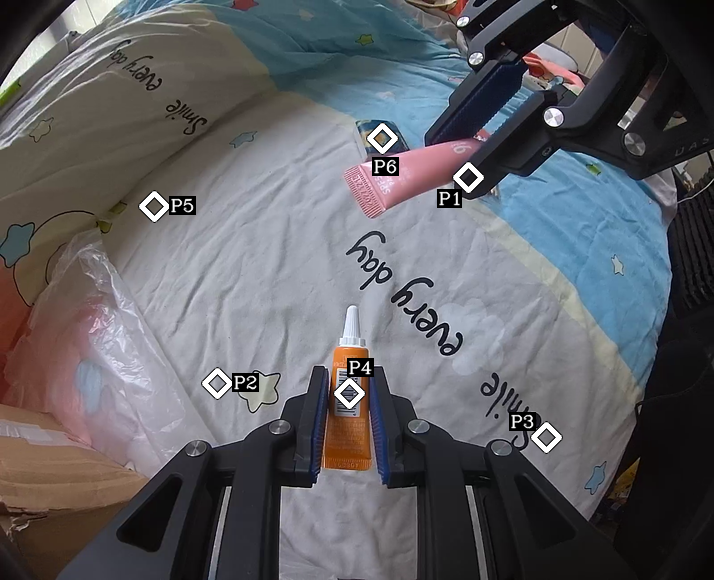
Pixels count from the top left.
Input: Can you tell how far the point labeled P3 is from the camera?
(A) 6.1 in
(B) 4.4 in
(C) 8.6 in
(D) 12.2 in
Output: (A) 6.1 in
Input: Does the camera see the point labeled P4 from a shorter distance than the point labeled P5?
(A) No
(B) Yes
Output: (B) Yes
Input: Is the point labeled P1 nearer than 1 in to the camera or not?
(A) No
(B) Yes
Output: (A) No
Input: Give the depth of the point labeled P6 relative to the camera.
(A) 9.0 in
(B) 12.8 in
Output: (A) 9.0 in
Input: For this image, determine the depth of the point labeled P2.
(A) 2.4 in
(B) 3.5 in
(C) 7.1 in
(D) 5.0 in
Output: (C) 7.1 in
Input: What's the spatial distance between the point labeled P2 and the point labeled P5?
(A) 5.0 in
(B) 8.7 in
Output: (B) 8.7 in
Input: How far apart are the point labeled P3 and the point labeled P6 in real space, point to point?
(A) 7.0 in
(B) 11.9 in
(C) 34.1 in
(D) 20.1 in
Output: (B) 11.9 in
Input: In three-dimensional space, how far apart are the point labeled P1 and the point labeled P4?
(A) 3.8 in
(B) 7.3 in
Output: (A) 3.8 in
